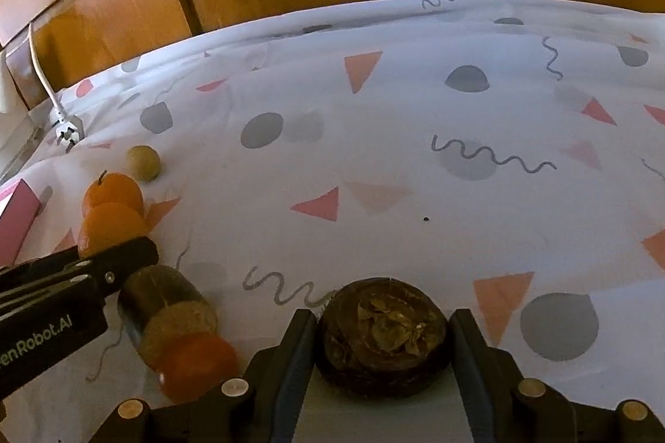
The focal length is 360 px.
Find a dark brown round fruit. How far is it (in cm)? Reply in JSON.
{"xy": [384, 343], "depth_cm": 10.2}
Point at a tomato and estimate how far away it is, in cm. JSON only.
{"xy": [198, 361], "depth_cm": 10.0}
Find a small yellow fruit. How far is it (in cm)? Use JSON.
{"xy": [142, 157], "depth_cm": 19.5}
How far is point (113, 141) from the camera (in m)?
0.231
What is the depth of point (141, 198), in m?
0.176
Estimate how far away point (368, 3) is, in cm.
31.4
